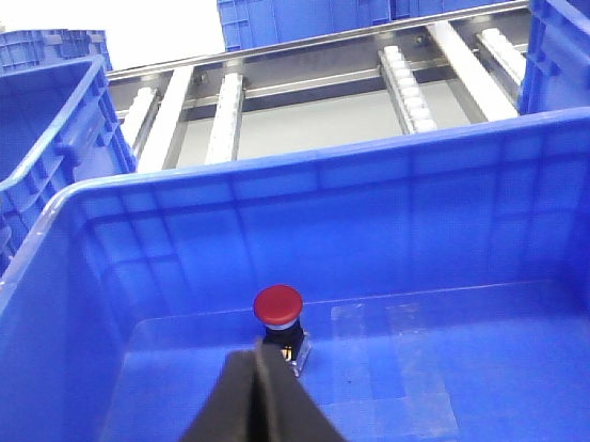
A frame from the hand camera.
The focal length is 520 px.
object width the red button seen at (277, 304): 3.7 cm
